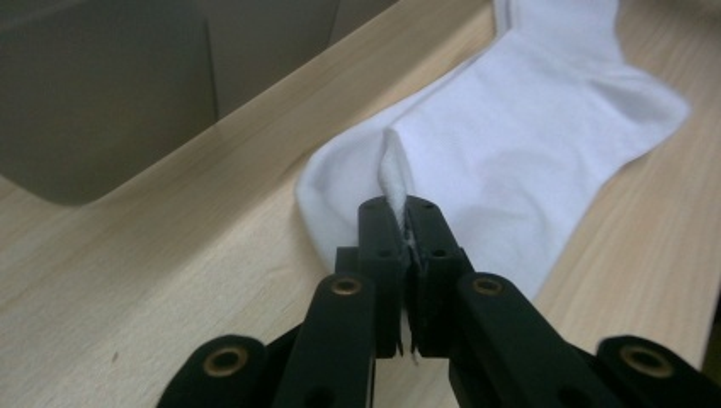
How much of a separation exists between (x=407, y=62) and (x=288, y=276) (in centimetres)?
11.5

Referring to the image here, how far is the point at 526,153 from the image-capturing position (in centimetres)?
16.8

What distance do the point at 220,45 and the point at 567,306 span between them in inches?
6.11

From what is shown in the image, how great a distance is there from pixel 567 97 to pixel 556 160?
0.136 ft

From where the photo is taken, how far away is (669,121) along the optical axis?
196 millimetres

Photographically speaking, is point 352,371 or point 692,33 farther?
point 692,33

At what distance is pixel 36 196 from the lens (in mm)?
106

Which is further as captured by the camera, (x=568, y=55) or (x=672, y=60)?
(x=672, y=60)

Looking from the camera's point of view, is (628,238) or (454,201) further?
(628,238)

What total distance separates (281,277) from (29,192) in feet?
0.264

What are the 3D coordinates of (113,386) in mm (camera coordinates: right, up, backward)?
(-68, -50, -100)

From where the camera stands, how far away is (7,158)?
84mm

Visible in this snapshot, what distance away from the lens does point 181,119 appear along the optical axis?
117 millimetres

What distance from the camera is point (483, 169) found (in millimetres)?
157

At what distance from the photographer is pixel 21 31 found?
0.062 meters

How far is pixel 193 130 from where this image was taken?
0.127 m

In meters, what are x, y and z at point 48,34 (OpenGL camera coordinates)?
(-0.056, 0.030, -0.065)

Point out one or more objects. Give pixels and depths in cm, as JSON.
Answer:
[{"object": "sock", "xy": [512, 143], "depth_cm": 16.8}]
